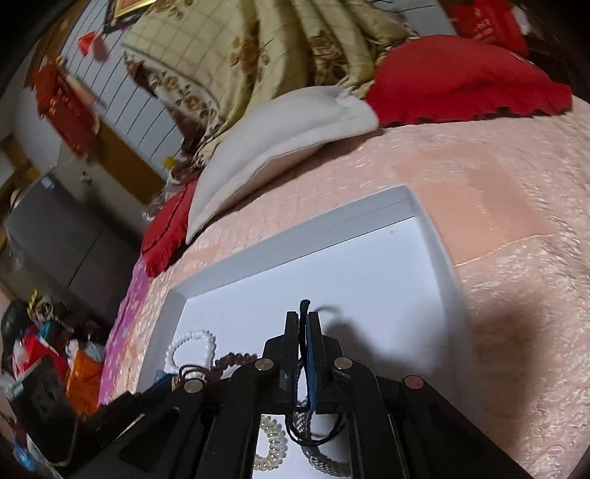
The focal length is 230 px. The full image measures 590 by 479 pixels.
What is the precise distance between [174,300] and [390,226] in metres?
0.310

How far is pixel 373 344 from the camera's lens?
0.417 ft

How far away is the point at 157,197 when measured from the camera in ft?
3.035

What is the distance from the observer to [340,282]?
0.171 metres

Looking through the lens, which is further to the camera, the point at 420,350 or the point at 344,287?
the point at 344,287

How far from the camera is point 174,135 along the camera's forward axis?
96.2 centimetres

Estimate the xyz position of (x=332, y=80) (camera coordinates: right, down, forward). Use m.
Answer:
(0.129, -0.667, 0.635)

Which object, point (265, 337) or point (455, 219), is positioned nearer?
point (455, 219)

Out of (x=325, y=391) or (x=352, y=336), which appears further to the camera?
(x=352, y=336)

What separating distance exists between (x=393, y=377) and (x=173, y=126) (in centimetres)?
134.5

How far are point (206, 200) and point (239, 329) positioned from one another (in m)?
0.290

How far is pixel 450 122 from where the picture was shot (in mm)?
198

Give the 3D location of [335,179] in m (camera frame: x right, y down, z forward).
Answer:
(0.048, -0.101, 0.265)

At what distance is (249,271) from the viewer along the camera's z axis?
0.243 metres

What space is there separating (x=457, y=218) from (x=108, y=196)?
199.8cm

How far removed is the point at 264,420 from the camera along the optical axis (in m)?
0.129

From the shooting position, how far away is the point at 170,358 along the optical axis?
0.258 metres
